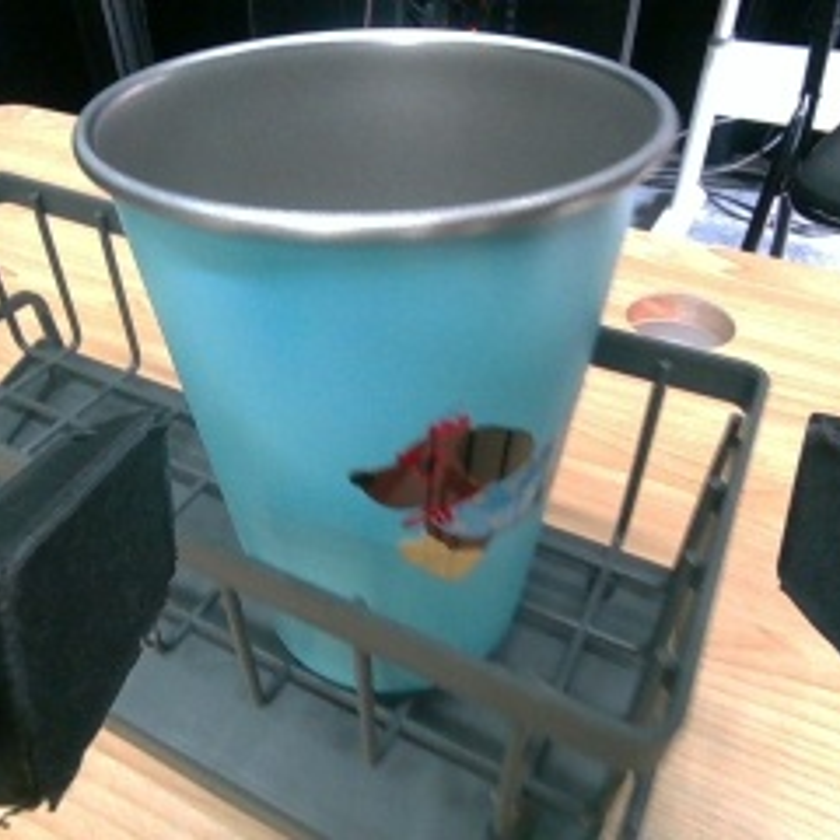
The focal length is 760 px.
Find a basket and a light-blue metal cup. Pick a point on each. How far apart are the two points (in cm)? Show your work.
Basket: at (617, 656), depth ≈ 17.1 cm
Light-blue metal cup: at (369, 183), depth ≈ 15.3 cm
Gap in the image plane ≈ 11.5 cm
Depth gap = 17.1 - 15.3 = 1.8 cm
Straight-line distance = √(gap in the image plane² + depth gap²) = √(11.5² + 1.8²) = 11.6 cm
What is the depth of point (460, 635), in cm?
14.8
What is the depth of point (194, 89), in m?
0.129
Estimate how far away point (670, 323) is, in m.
0.356
